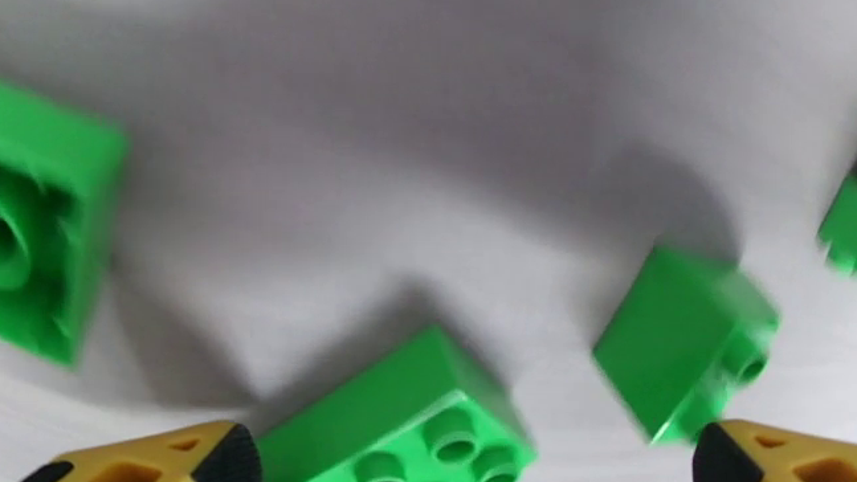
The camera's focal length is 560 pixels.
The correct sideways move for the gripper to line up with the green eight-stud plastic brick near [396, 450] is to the left.
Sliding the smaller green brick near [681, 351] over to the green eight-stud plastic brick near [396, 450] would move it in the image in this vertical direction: down.
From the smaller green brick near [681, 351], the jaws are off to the left as seen in the photo.
